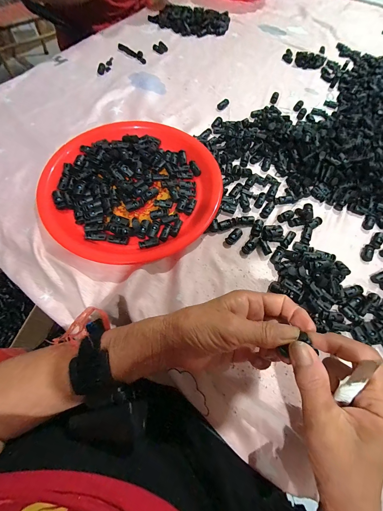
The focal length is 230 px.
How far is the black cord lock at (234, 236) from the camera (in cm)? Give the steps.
Edges: (241, 229), (226, 244)
Actual size ≈ 3.1 cm
Size in pixels = sqrt((241 - 226)^2 + (244 - 229)^2) = 21 px
Depth = focal length * actual size / size in pixels = 230 * 3.1 / 21 = 34.0 cm
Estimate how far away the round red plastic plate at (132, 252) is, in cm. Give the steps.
Edges: (35, 193), (222, 193)
Actual size ≈ 28.6 cm
Size in pixels = 222 - 35 = 187 px
Depth = focal length * actual size / size in pixels = 230 * 28.6 / 187 = 35.2 cm
